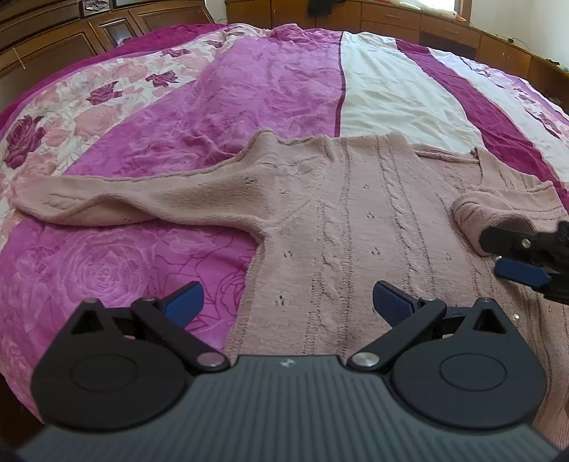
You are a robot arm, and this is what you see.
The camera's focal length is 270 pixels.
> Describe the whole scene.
A pinkish-beige knit sweater is laid out on a bed covered with a magenta, white and floral bedspread. Wooden furniture stands along the back of the room. Black gripper parts with blue pads show at the bottom, and another dark gripper reaches in from the right.
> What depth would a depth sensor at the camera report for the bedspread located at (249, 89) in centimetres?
47.0 centimeters
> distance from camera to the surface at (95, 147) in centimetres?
34.8 centimeters
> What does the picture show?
A pinkish-beige knit sweater lies spread out on a bed, with a black gripper in the foreground.
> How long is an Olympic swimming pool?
50 metres
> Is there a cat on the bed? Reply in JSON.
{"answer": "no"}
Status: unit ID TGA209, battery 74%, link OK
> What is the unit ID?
The unit ID is TGA209.
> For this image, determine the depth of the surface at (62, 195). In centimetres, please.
25.3 centimeters
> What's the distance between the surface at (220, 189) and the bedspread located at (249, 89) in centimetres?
31.8 centimeters
